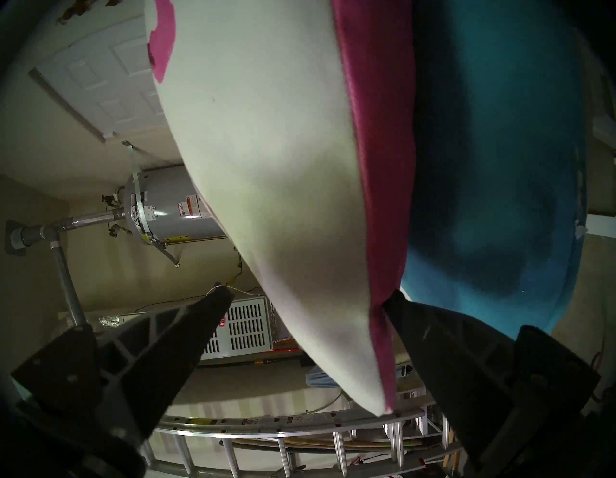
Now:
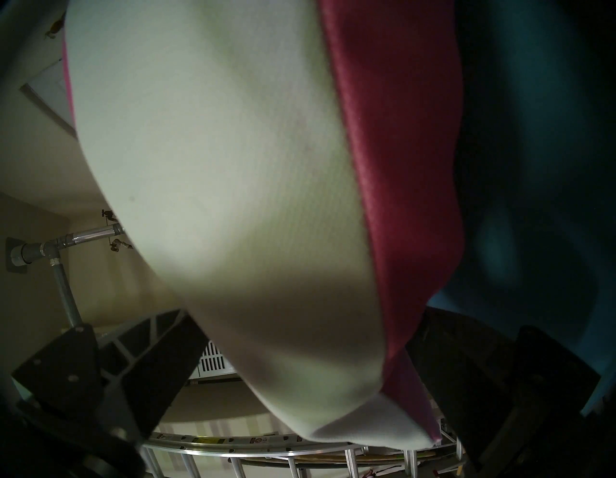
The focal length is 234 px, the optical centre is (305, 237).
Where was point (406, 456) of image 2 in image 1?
[392, 443]
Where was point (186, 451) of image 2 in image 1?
[178, 432]
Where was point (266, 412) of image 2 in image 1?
[258, 395]
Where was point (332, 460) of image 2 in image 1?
[321, 445]
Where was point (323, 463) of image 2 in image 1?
[312, 448]
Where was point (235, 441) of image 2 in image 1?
[227, 422]
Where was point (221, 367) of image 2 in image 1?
[217, 350]
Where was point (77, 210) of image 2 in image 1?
[78, 194]
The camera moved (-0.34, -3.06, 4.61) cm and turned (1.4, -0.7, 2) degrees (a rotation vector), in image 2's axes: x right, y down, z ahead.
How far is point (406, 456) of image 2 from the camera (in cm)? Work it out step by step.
Same point in image 1: (392, 443)
Lens distortion: too large to triangulate
Estimated depth ≈ 105.8 cm
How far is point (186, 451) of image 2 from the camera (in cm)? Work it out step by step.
Same point in image 1: (178, 432)
Lens distortion: too large to triangulate
Estimated depth ≈ 102.7 cm
